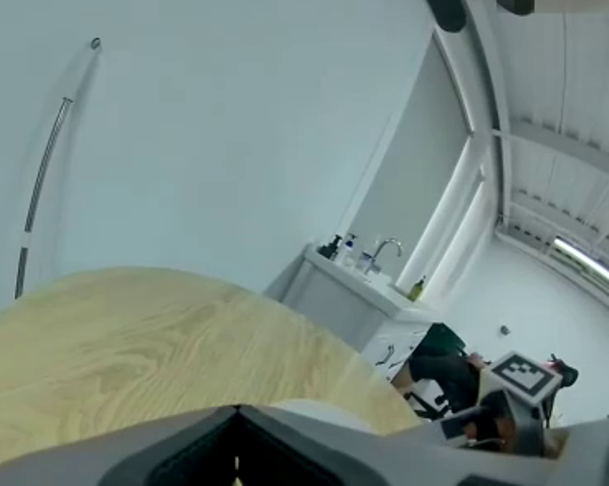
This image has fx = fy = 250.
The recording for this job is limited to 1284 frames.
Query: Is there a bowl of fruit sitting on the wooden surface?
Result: No, there isn't.
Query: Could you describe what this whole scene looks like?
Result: The tilted view shows a light wood-grain surface in front of a pale wall, with part of a gripper along the bottom edge. Farther back there is a white cabinet with a curved metal faucet and several bottles on top. At the right, someone in dark clothing is near a black-and-white square marker, under a pale ceiling with a bright strip light.
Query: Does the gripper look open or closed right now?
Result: I can't tell from this view.
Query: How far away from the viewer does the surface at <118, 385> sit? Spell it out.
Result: Fifteen centimetres.
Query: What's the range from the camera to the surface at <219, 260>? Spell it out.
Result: Eighty-nine centimetres.
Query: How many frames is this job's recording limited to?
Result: 1284 frames
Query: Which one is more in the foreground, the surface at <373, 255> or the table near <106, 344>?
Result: The table near <106, 344>.
